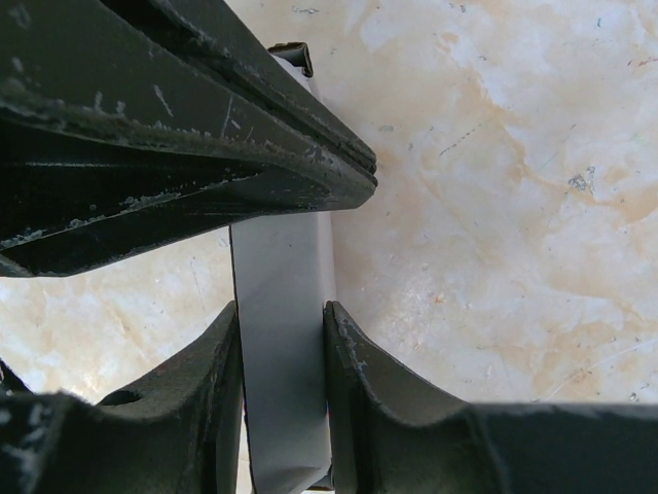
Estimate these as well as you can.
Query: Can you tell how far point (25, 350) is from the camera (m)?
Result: 0.217 meters
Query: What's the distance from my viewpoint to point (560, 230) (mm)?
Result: 201 millimeters
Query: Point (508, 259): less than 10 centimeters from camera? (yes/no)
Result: No
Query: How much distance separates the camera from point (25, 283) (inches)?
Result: 8.4 inches
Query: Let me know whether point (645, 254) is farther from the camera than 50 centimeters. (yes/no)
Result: No
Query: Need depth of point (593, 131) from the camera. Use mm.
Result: 195 millimeters
